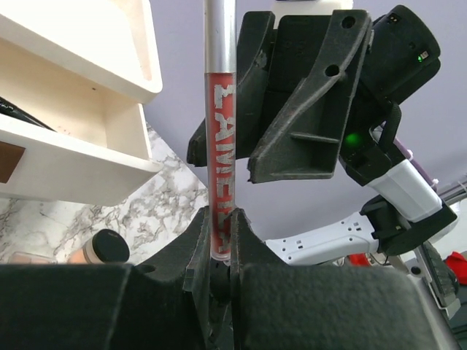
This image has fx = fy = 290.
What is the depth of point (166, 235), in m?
0.578
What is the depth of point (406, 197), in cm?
40.0
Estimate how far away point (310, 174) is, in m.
0.171
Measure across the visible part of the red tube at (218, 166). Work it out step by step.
Actual size: about 1.2 cm
Edge pixels: (208, 166), (234, 166)
Size in pixels = 234 - 208 = 26 px
